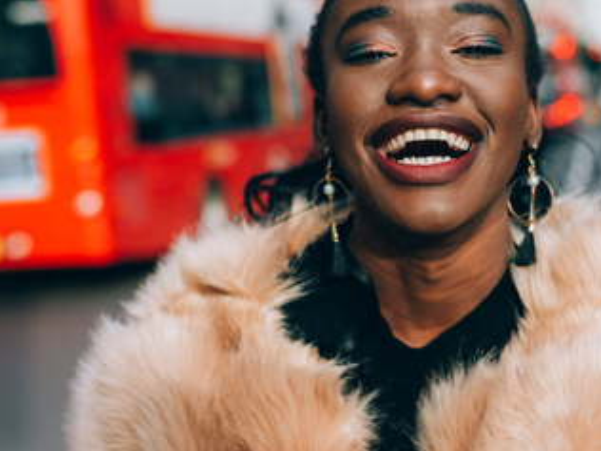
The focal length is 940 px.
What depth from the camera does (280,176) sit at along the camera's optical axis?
6.15 feet

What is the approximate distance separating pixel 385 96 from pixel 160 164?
7217 millimetres

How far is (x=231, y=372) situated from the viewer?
55.0 inches

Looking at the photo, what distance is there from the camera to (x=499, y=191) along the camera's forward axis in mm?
1482

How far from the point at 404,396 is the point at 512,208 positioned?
40cm

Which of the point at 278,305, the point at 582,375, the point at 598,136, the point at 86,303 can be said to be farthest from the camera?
the point at 598,136

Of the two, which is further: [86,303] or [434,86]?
[86,303]

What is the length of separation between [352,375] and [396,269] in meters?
0.20

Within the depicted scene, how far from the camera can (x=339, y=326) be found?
1535mm

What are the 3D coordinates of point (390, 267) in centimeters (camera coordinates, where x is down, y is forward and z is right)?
(7, 156, 15)

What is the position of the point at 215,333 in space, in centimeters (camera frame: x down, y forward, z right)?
(17, 146, -13)

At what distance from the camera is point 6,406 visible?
212 inches

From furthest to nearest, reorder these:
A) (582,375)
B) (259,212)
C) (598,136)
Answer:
(598,136) → (259,212) → (582,375)

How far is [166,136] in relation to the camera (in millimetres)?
8521

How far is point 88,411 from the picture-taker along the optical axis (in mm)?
1507

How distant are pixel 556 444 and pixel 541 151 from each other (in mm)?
627

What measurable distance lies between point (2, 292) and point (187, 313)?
7878mm

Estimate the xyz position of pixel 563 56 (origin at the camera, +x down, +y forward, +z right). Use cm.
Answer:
(-376, 2026, 584)

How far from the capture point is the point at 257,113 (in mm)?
10514

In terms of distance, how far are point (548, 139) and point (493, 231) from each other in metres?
0.36

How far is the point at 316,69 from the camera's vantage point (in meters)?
1.60

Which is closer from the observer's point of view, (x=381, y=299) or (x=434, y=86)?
(x=434, y=86)

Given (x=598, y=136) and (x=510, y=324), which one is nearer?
(x=510, y=324)
